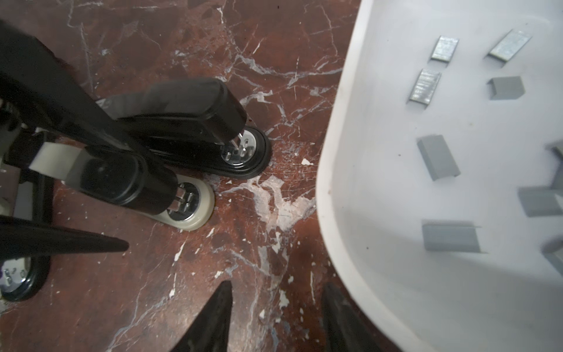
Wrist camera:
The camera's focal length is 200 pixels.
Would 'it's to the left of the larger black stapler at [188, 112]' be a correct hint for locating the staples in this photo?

No

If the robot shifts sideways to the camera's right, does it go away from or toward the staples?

Toward

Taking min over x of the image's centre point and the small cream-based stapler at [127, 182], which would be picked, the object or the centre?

The object

